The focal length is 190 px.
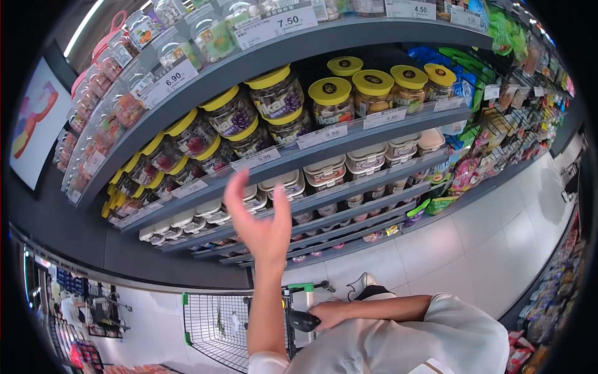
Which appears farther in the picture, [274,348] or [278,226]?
[274,348]

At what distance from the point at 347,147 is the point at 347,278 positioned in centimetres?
127.8

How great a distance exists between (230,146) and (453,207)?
166.5cm

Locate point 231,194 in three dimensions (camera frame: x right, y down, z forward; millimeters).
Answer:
(-95, 0, 249)

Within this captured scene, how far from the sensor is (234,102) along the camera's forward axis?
0.280 metres

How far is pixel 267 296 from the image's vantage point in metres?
0.282

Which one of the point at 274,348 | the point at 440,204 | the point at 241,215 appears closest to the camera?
the point at 241,215

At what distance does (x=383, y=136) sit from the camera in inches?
15.14

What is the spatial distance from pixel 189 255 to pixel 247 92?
3.001ft

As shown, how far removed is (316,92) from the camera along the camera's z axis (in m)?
0.322

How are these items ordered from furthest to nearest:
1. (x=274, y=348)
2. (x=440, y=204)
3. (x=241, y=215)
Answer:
(x=440, y=204) > (x=274, y=348) > (x=241, y=215)

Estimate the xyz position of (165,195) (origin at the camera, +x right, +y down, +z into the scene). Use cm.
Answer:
(-34.1, 0.3, 39.3)

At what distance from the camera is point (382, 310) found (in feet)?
1.234

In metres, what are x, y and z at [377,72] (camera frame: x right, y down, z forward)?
(0.156, -0.250, 0.311)

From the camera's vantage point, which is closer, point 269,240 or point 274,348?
point 269,240

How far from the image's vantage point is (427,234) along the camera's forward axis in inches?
51.55

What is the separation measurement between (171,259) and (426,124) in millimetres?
1112

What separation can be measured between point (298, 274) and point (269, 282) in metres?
1.108

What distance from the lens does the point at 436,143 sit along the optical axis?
471 millimetres

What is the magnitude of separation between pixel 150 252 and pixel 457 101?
1170mm

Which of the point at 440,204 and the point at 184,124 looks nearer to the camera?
the point at 184,124

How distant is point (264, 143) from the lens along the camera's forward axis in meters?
0.371

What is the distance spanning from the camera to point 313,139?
356 mm
